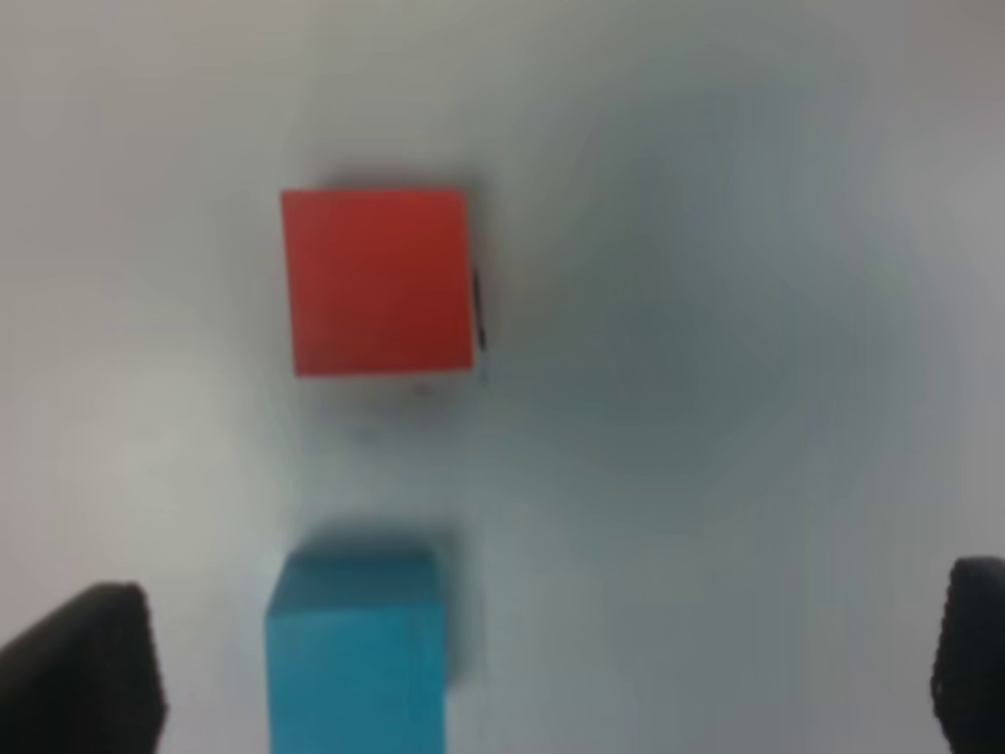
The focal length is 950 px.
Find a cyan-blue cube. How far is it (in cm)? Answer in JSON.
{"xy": [358, 652], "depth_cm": 21.7}
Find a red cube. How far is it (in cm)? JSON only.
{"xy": [377, 283], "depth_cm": 21.2}
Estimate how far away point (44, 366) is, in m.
0.242
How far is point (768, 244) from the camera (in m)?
0.265
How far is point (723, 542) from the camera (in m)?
0.268
